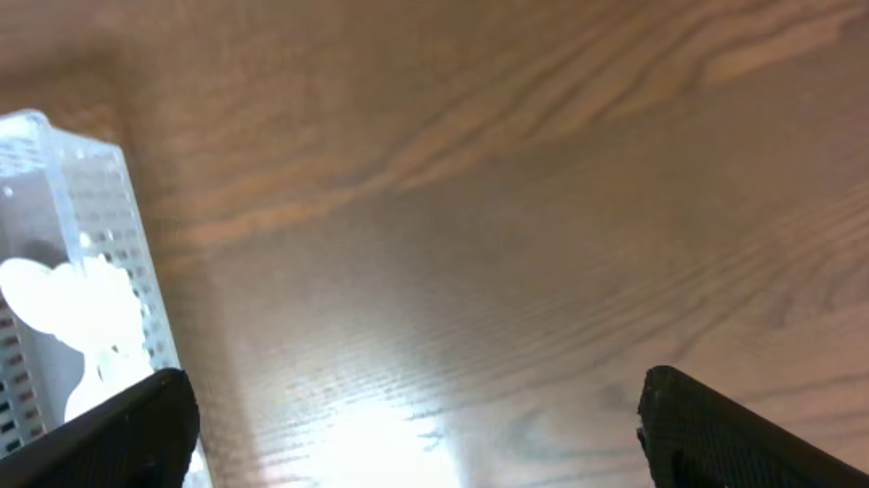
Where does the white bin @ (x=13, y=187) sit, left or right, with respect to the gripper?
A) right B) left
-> B)
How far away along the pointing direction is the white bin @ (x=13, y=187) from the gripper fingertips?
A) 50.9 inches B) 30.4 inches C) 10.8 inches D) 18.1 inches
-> C)
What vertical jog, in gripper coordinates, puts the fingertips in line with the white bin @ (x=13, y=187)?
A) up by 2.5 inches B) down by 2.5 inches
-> B)
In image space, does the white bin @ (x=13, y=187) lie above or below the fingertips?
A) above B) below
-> A)
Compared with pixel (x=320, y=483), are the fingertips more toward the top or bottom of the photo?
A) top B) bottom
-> A)
